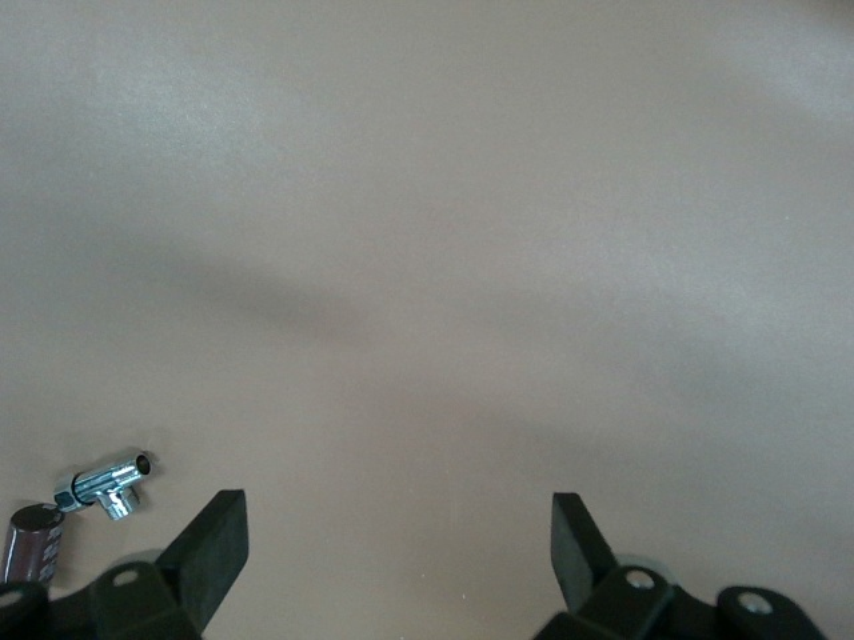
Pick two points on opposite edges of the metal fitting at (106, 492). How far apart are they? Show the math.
Real size ≈ 3.8 cm
Endpoints: (98, 467), (115, 519)
Apparent size = √((115 - 98)² + (519 - 467)²) = 55 px
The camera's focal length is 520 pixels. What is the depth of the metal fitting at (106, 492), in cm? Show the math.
Depth = focal length · real size / apparent size = 520 · 3.8 / 55 = 35.9 cm
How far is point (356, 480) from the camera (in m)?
0.367
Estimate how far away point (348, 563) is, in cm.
38.1
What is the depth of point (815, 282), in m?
0.344
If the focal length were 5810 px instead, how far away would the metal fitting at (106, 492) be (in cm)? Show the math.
Depth = focal length · real size / apparent size = 5810 · 3.8 / 55 = 401.4 cm
